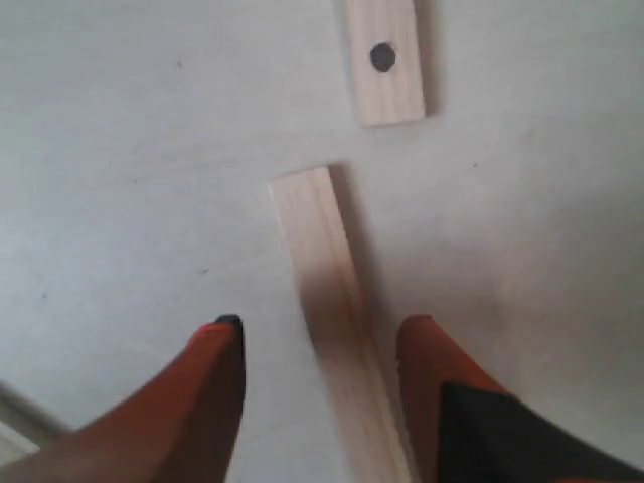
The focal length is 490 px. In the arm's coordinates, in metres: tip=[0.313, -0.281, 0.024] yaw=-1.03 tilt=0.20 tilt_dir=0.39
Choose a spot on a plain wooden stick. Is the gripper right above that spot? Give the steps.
Plain wooden stick: at (327, 302)
Where the gripper would land: (323, 319)
Gap right in the image ≈ 0.001 m
Gap up in the image ≈ 0.004 m
Image right, in the arm's axes = (cos(yaw), sin(yaw)) = (cos(-1.03), sin(-1.03)) = (0.515, -0.857)
Image up, in the arm's axes = (-sin(yaw), cos(yaw)) = (0.857, 0.515)
Move = gap right × image right + gap up × image up = 0.001 × (0.515, -0.857) + 0.004 × (0.857, 0.515) = (0.004, 0.001) m
Target = tip + move = (0.313, -0.281) + (0.004, 0.001) = (0.317, -0.280) m
Length of the move = √(0.004² + 0.001²) = 0.004 m
Lined up (within 0.02 m)? 0.004 < 0.02, so yes
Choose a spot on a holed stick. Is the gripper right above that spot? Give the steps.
Holed stick: at (384, 60)
Where the gripper would land: (323, 319)
Gap right in the image ≈ 0.015 m
Gap up in the image ≈ 0.070 m
Image right, in the arm's axes = (cos(yaw), sin(yaw)) = (cos(-1.03), sin(-1.03)) = (0.515, -0.857)
Image up, in the arm's axes = (-sin(yaw), cos(yaw)) = (0.857, 0.515)
Move = gap right × image right + gap up × image up = 0.015 × (0.515, -0.857) + 0.070 × (0.857, 0.515) = (0.068, 0.023) m
Target = tip + move = (0.313, -0.281) + (0.068, 0.023) = (0.381, -0.258) m
Length of the move = √(0.068² + 0.023²) = 0.072 m
Lined up (within 0.02 m)? 0.072 ≥ 0.02, so no
